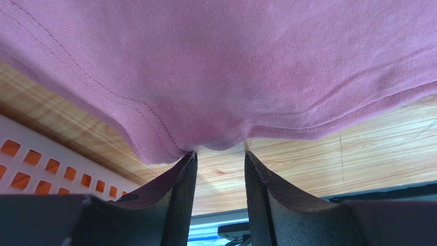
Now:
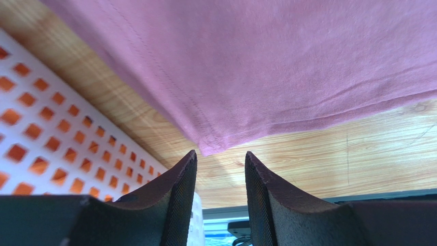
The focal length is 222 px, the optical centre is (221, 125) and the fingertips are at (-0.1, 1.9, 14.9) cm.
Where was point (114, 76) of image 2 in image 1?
[38, 87]
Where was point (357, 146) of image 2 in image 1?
[353, 144]
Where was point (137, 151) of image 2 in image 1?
[93, 172]
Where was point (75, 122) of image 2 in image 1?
out of view
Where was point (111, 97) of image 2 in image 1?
[46, 112]
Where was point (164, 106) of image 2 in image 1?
[114, 117]
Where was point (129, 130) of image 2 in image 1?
[81, 146]
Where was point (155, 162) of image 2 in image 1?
[120, 178]
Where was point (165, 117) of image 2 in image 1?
[117, 131]
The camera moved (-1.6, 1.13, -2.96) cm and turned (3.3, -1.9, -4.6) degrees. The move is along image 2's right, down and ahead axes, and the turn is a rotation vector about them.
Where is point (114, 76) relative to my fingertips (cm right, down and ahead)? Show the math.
Same point in image 1: (38, 87)
Lens distortion: small
With the camera's turn undone = (38, 87) rotated by (-3.3, 1.9, 4.6) degrees = (55, 87)
Parallax in x = 55 - 114 = -59 px
Pixels from centre = 55 - 221 = -166 px
Depth = (focal length * move right - pixels from centre * move ahead) / parallax = (222 * (-1.6) - (-166) * (-2.96)) / (-59) = (-355.2 - 491.36) / (-59) = -846.56 / (-59) = 14.3 cm
Right of the camera = (x - centre x) * depth / focal length = (114 - 221) * 14.3 / 222 = -6.9 cm
Down from the camera = (y - centre y) * depth / focal length = (76 - 125) * 14.3 / 222 = -3.2 cm
From the fingertips = (right, down, depth) - fingertips = (-6.9, -3.2, 14.3) - (-0.1, 1.9, 14.9) = (-6.8, -5.1, -0.6) cm
Between the fingers? no
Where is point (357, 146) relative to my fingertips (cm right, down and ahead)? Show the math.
Same point in image 1: (353, 144)
Lens distortion: small
With the camera's turn undone = (353, 144) rotated by (-3.3, 1.9, 4.6) degrees = (362, 169)
Parallax in y = 169 - 146 = 23 px
Pixels from centre = 169 - 125 = 44 px
Depth = (focal length * move down - pixels from centre * move ahead) / parallax = (222 * 1.13 - 44 * (-2.96)) / 23 = (250.86 - (-130.24)) / 23 = 381.1 / 23 = 16.6 cm
Right of the camera = (x - centre x) * depth / focal length = (357 - 221) * 16.6 / 222 = 10.2 cm
Down from the camera = (y - centre y) * depth / focal length = (146 - 125) * 16.6 / 222 = 1.6 cm
From the fingertips = (right, down, depth) - fingertips = (10.2, 1.6, 16.6) - (-0.1, 1.9, 14.9) = (10.3, -0.3, 1.7) cm
Between the fingers? no
